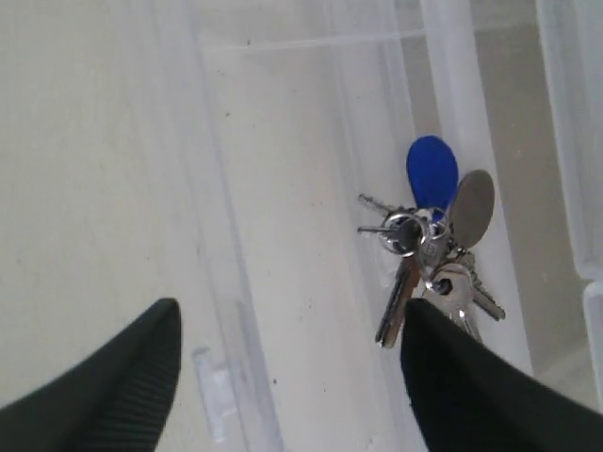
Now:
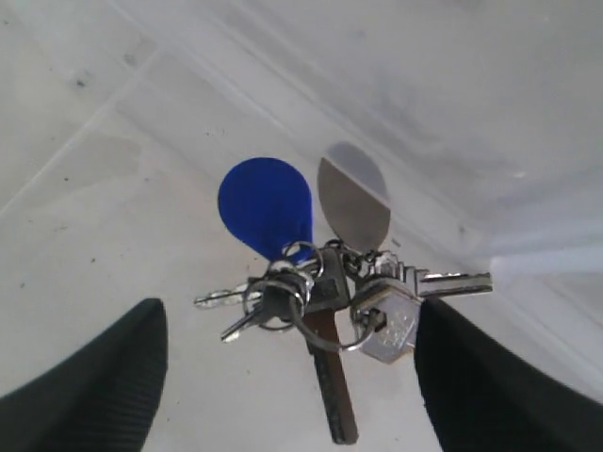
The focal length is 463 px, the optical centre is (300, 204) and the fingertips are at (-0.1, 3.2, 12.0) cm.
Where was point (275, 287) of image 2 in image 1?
[415, 223]
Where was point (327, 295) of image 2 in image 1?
[426, 253]
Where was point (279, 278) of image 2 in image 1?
[421, 219]
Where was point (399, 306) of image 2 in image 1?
[463, 288]
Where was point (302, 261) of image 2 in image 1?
[434, 221]
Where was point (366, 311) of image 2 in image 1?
[442, 278]
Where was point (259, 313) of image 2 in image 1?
[392, 231]
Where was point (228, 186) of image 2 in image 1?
[417, 148]
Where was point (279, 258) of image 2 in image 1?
[425, 208]
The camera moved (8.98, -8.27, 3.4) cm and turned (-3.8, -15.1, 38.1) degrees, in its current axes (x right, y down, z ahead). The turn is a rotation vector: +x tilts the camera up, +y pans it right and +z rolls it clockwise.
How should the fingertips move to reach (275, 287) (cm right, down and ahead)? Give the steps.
Same point in image 1: (415, 223)
Lens distortion: small
Corrected for the turn = (415, 223) rotated by (3.8, 15.1, -38.1) degrees = (523, 69)
Disparity in x = 523 - 275 = 248 px
Pixels from centre = 523 - 300 = 223 px
Depth = (focal length * move right - pixels from centre * move ahead) / disparity = (463 * 8.98 - 223 * 3.4) / 248 = (4157.74 - 758.2) / 248 = 3399.54 / 248 = 13.7 cm
Right of the camera = (x - centre x) * depth / focal length = (275 - 300) * 13.7 / 463 = -0.7 cm
Down from the camera = (y - centre y) * depth / focal length = (287 - 204) * 13.7 / 463 = 2.5 cm
Offset = (right, down, depth) - fingertips = (-0.7, 2.5, 13.7) - (-0.1, 3.2, 12.0) = (-0.6, -0.7, 1.7) cm
Would the fingertips close on that exact spot? no
